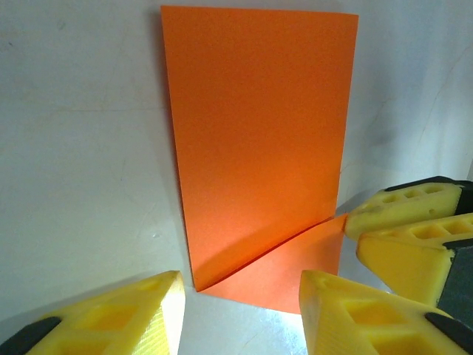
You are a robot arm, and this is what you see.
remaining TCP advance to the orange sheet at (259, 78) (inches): 2
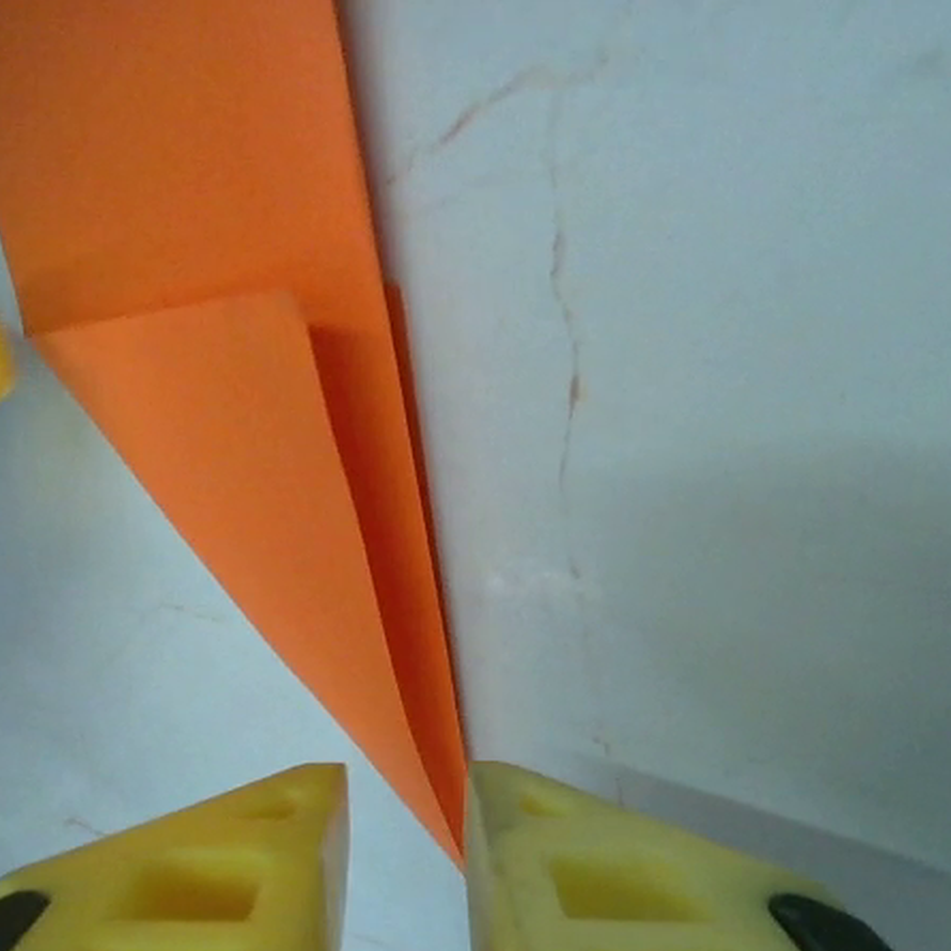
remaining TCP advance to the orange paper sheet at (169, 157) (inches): 3
